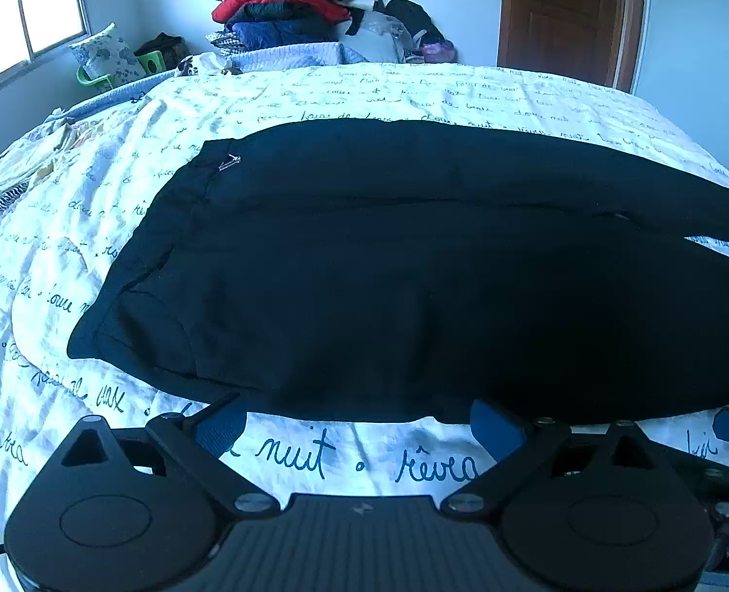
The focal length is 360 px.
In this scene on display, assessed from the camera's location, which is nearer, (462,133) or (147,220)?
(147,220)

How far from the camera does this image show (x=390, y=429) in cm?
16.7

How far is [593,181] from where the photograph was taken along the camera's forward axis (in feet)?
0.989

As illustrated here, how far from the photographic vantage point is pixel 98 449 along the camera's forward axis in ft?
0.237

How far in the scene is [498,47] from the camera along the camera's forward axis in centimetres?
182.2

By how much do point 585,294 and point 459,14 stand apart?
2.349 meters

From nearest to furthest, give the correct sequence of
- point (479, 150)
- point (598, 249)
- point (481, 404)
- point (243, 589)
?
1. point (243, 589)
2. point (481, 404)
3. point (598, 249)
4. point (479, 150)

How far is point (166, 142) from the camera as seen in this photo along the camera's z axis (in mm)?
443

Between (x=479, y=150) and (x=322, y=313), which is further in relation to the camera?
(x=479, y=150)

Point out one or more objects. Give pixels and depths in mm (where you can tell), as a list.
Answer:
- white cover (293, 453): 159 mm
- window (26, 21)
- wooden door (565, 30)

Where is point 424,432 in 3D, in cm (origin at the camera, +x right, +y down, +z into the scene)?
(2.9, 6.6, 16.5)

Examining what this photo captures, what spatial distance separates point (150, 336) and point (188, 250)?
87mm

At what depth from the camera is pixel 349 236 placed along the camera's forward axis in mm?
256

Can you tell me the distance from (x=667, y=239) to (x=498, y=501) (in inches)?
13.05

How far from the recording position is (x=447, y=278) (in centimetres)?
22.4

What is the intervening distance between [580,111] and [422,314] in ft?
1.702

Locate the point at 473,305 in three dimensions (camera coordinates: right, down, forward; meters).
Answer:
(0.065, 0.006, 0.209)

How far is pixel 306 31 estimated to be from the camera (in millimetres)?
1441
